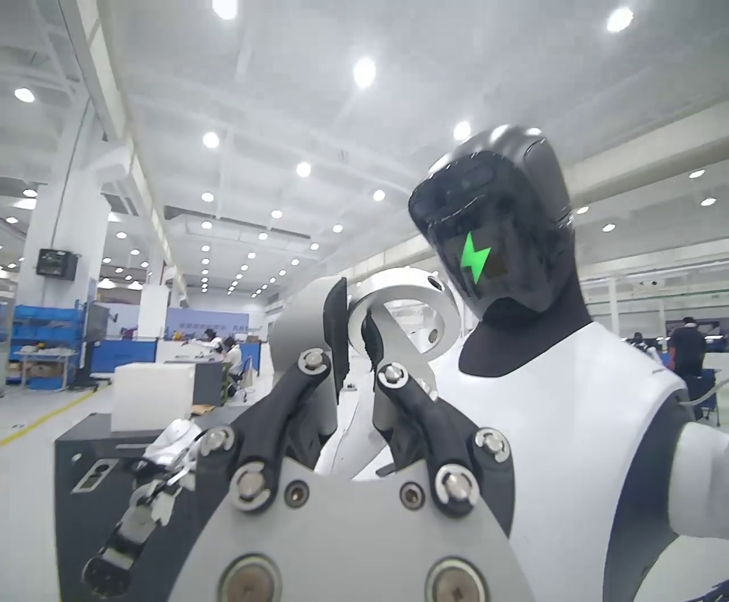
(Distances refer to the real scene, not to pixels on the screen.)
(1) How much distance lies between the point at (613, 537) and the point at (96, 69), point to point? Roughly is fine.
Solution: 617 cm.
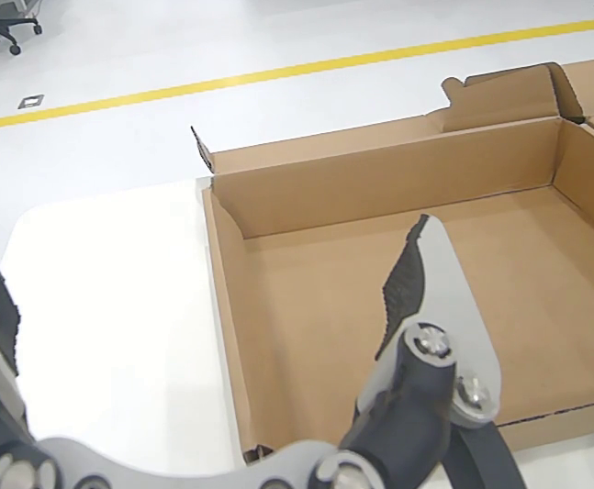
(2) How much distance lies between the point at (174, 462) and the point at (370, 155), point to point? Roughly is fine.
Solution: 29 cm.
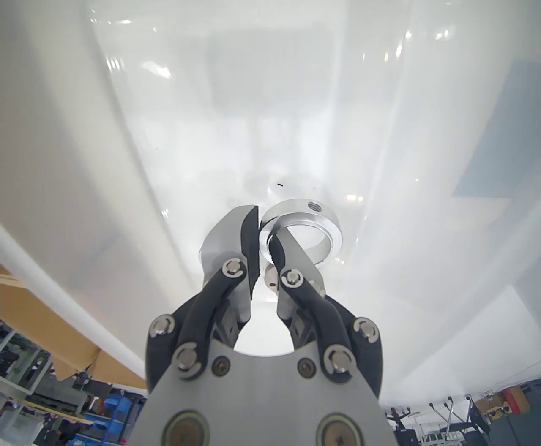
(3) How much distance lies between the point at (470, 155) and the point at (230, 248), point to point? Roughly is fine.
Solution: 17 cm.
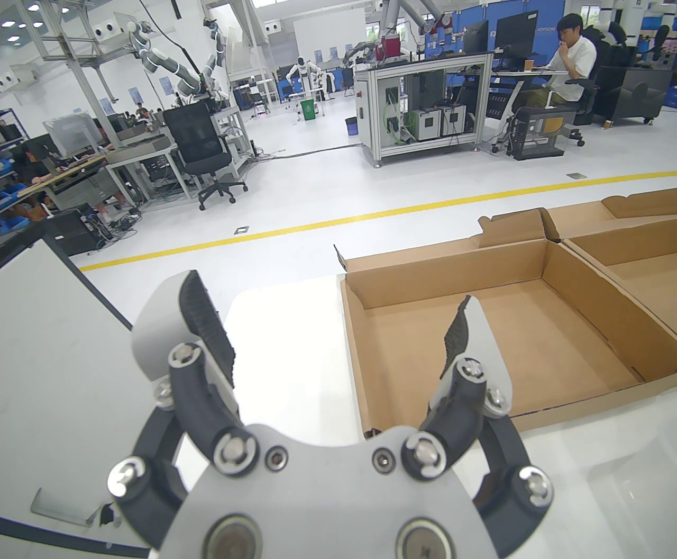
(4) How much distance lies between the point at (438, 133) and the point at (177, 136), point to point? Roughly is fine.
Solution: 292 cm.
